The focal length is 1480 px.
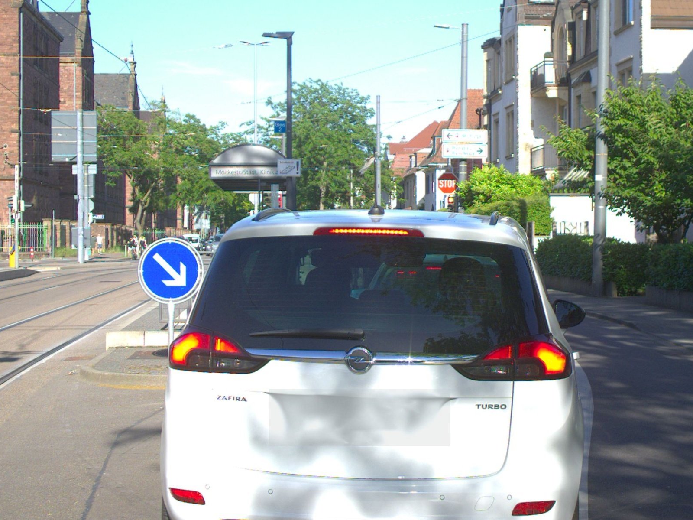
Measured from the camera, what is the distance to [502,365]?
581 centimetres

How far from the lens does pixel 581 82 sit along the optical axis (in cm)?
6340

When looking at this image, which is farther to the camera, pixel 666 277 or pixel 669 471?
pixel 666 277

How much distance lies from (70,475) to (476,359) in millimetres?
4448

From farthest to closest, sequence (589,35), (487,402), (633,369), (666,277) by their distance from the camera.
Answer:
(589,35), (666,277), (633,369), (487,402)

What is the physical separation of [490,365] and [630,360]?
13250 mm

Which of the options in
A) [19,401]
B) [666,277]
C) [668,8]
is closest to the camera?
[19,401]

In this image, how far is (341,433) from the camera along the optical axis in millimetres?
5946

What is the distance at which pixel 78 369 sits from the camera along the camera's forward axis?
16.3 metres

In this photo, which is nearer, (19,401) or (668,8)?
(19,401)

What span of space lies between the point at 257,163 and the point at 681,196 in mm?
9832

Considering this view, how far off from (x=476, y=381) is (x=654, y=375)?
11348 millimetres

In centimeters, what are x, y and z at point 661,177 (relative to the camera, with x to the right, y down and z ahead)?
(733, -191, 3449)

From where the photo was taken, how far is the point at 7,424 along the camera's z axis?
11796mm

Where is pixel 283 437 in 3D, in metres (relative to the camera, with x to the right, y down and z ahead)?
(-0.25, 0.69, 5.86)

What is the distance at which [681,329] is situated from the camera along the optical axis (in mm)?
24352

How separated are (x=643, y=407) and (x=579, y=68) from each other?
51.8 m

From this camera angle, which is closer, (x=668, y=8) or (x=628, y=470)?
(x=628, y=470)

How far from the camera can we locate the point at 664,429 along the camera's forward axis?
40.1 feet

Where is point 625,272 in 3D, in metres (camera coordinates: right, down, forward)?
(6.44, 0.29, 34.24)

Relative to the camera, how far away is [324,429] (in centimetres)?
587

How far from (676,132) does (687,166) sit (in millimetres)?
769

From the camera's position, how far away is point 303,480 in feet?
19.2
